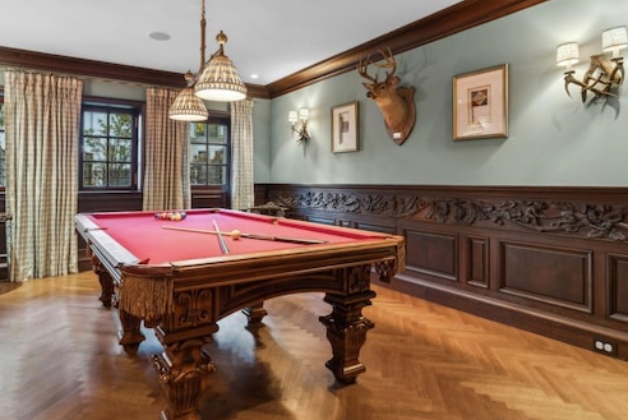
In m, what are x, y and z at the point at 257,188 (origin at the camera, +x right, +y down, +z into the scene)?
(-0.96, -0.37, 6.48)

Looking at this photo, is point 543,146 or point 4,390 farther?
point 543,146

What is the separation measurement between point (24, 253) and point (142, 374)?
3.24 metres

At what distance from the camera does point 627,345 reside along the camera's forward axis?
9.12 feet

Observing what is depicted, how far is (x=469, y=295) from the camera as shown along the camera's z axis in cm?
373

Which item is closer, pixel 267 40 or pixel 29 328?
pixel 29 328

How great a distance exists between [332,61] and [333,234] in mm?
3147

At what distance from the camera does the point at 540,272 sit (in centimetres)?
326

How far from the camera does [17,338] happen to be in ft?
9.42

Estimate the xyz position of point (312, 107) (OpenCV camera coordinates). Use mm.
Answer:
(-38, -1477, 5609)

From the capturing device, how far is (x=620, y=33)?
8.56 ft

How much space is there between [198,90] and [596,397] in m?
2.98

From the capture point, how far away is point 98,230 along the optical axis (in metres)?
2.64

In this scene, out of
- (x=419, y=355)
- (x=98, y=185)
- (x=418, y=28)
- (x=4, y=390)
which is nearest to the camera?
(x=4, y=390)

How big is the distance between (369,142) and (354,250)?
9.24ft

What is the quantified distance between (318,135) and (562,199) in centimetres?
318

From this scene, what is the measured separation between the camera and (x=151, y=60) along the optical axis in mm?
4914

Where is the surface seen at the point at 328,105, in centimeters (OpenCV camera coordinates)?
(19, -143, 530)

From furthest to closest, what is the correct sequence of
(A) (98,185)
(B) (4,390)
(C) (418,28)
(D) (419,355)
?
1. (A) (98,185)
2. (C) (418,28)
3. (D) (419,355)
4. (B) (4,390)

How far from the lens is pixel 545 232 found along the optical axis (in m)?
3.20

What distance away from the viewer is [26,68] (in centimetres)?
448

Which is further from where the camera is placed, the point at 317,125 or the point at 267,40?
the point at 317,125

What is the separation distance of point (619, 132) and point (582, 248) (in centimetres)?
85
